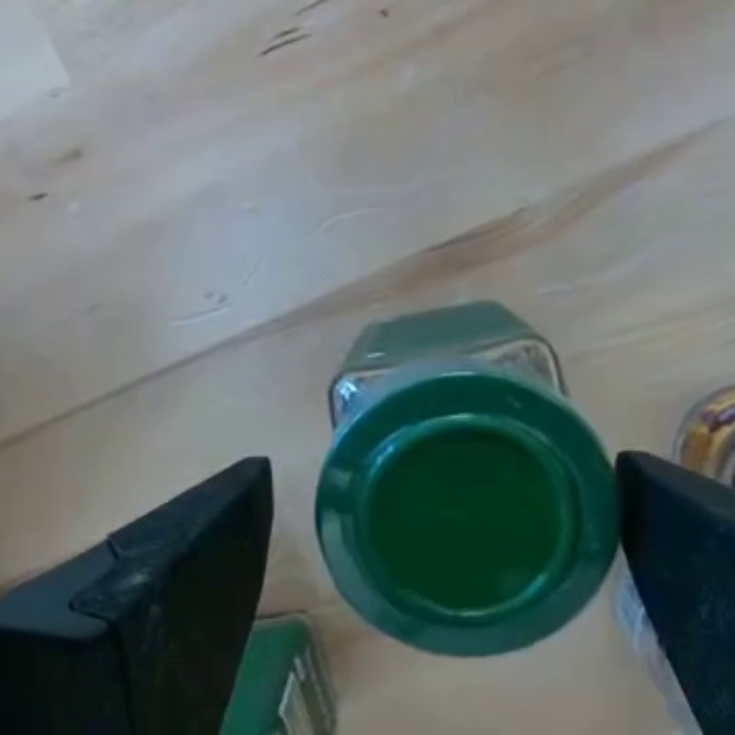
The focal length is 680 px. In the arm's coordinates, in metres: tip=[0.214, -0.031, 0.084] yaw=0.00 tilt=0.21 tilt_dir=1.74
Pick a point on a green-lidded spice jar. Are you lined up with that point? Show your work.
Green-lidded spice jar: at (470, 503)
Spot straight below the gripper: (434, 483)
Gap right in the picture ≈ 0.004 m
Gap up in the picture ≈ 0.002 m
Picture right, in the arm's axes = (cos(yaw), sin(yaw)) = (cos(0.00), sin(0.00)) = (1.000, 0.000)
Picture up, in the arm's axes = (-sin(yaw), cos(yaw)) = (0.000, 1.000)
Move = gap right × picture right + gap up × picture up = 0.004 × (1.000, 0.000) + 0.002 × (0.000, 1.000) = (0.004, 0.002) m
Target = tip + move = (0.214, -0.031) + (0.004, 0.002) = (0.218, -0.029) m
Length of the move = √(0.004² + 0.002²) = 0.004 m
Lined up (within 0.02 m)? 0.004 < 0.02, so yes
